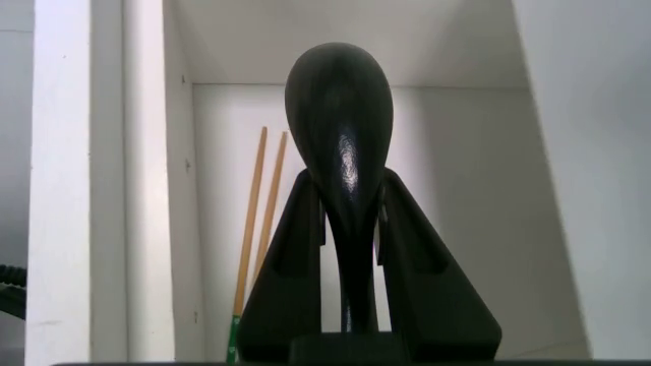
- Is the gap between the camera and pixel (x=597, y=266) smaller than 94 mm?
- no
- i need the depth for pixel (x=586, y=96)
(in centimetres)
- Depth: 13.7 cm.
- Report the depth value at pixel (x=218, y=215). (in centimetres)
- The camera is 27.2 cm from pixel (x=218, y=215).
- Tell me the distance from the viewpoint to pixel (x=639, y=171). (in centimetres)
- The camera is 12.0 cm from pixel (x=639, y=171).
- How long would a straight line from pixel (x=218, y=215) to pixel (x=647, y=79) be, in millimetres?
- Estimated: 263 mm.
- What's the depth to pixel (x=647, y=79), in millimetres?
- It's roughly 117 mm from the lens.
